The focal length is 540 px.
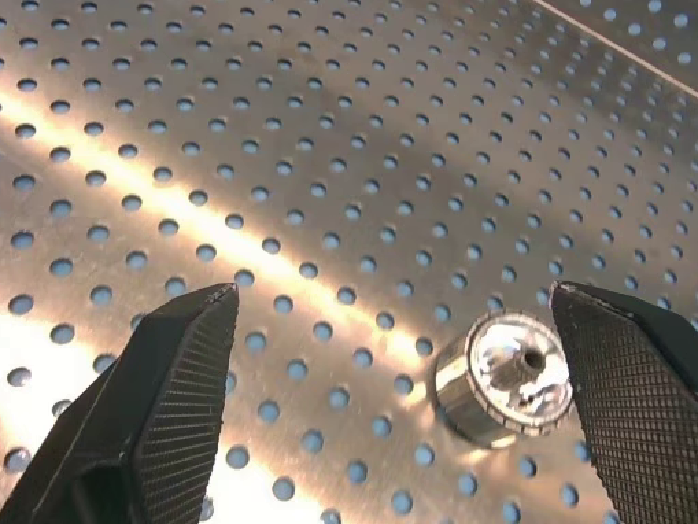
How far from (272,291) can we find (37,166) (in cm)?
11.2

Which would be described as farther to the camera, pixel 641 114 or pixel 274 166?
pixel 641 114

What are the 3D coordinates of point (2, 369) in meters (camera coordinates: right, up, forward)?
(-0.119, -0.037, 0.182)

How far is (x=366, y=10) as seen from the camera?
1.075ft

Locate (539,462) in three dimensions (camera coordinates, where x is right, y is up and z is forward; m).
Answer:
(0.077, -0.081, 0.223)

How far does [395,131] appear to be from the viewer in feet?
0.941

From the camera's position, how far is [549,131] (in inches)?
12.74

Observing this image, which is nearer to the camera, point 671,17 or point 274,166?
point 274,166

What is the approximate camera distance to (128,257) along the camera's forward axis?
21.3 cm

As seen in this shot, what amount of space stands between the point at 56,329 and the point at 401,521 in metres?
0.143

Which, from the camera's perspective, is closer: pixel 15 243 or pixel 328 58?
pixel 15 243

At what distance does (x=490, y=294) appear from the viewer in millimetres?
256

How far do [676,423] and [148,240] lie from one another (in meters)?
0.195

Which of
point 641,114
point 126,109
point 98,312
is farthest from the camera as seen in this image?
point 641,114

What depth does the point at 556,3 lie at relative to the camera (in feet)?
1.248

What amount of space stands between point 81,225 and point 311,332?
0.336 ft

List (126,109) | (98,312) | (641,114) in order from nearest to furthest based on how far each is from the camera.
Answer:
(98,312) < (126,109) < (641,114)

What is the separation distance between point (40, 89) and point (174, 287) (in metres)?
0.115

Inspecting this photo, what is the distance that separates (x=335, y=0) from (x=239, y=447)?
0.263 meters

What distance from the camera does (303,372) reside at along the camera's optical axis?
0.213m

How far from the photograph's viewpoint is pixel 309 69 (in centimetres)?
29.0

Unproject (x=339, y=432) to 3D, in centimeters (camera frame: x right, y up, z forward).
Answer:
(-0.4, -6.4, 20.6)

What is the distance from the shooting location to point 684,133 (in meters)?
0.361
